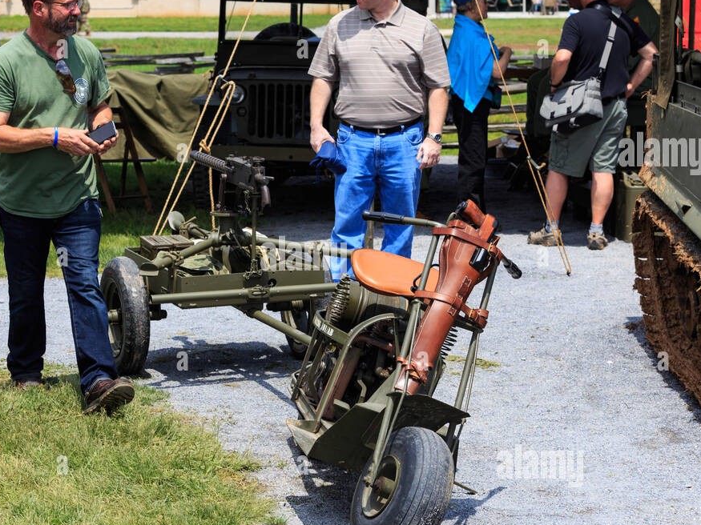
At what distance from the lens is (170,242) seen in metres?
6.98

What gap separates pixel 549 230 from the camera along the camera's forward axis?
1105 cm

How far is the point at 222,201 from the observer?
6626 millimetres

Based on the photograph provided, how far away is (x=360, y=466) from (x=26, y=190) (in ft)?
7.29

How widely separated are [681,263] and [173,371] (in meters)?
3.00

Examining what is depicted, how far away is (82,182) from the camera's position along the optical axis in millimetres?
5967

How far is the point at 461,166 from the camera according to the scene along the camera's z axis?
1181 centimetres

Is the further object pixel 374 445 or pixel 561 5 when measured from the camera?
pixel 561 5

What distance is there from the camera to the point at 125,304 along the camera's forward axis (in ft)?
21.6

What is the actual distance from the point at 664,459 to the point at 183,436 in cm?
221

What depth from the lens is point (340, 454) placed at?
477cm

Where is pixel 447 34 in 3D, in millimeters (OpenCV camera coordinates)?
(2611, -6171, 33705)

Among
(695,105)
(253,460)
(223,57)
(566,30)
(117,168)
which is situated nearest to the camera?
(253,460)

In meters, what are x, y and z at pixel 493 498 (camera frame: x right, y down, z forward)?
(0.59, 0.99, 5.15)

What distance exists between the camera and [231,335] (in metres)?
7.83

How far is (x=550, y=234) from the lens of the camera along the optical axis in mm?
10873

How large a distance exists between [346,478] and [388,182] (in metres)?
2.20

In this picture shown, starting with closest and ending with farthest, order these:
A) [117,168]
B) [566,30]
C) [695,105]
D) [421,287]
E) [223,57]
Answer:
[421,287] < [695,105] < [566,30] < [223,57] < [117,168]

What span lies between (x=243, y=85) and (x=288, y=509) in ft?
24.3

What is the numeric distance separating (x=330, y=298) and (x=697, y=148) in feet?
6.90

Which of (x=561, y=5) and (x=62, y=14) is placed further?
(x=561, y=5)

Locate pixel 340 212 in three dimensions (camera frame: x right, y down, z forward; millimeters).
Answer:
(-55, -283, 7013)

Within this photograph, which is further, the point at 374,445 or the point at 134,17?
the point at 134,17
